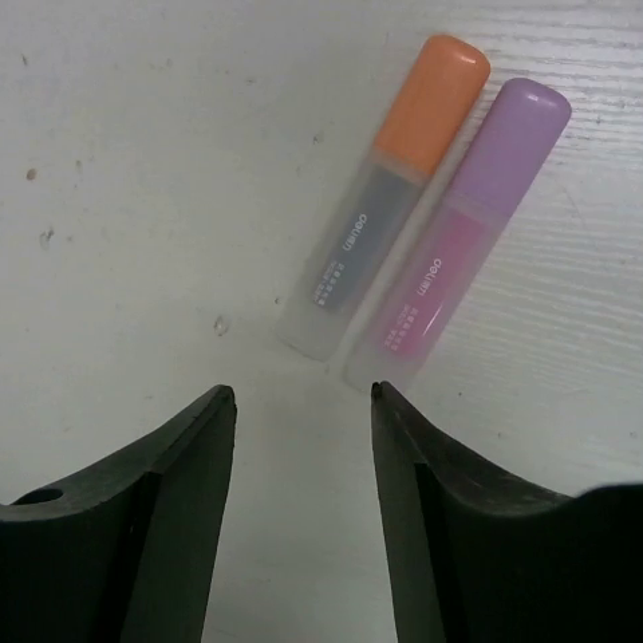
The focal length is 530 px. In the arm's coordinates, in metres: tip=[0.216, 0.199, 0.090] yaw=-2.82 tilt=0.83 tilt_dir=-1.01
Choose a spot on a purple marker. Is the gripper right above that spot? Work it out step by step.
Purple marker: at (460, 236)
Spot straight below the gripper: (349, 362)
Offset right in the image ≈ 0.043 m
Offset up in the image ≈ 0.046 m
Image right, in the arm's axes = (cos(yaw), sin(yaw)) = (cos(-2.82), sin(-2.82)) = (-0.949, -0.316)
Image up, in the arm's axes = (-sin(yaw), cos(yaw)) = (0.316, -0.949)
Move = offset right × image right + offset up × image up = 0.043 × (-0.949, -0.316) + 0.046 × (0.316, -0.949) = (-0.026, -0.057) m
Goal = tip + move = (0.216, 0.199) + (-0.026, -0.057) = (0.190, 0.142) m
Distance to move = √((-0.026)² + (-0.057)²) = 0.063 m
Lined up (within 0.02 m)? 0.063 ≥ 0.02, so no
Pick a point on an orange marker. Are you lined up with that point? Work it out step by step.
Orange marker: at (387, 188)
Spot straight below the gripper: (349, 362)
Offset right in the image ≈ 0.019 m
Offset up in the image ≈ 0.063 m
Image right, in the arm's axes = (cos(yaw), sin(yaw)) = (cos(-2.82), sin(-2.82)) = (-0.949, -0.316)
Image up, in the arm's axes = (-sin(yaw), cos(yaw)) = (0.316, -0.949)
Move = offset right × image right + offset up × image up = 0.019 × (-0.949, -0.316) + 0.063 × (0.316, -0.949) = (0.002, -0.066) m
Goal = tip + move = (0.216, 0.199) + (0.002, -0.066) = (0.218, 0.133) m
Distance to move = √(0.002² + (-0.066)²) = 0.066 m
Lined up (within 0.02 m)? 0.066 ≥ 0.02, so no
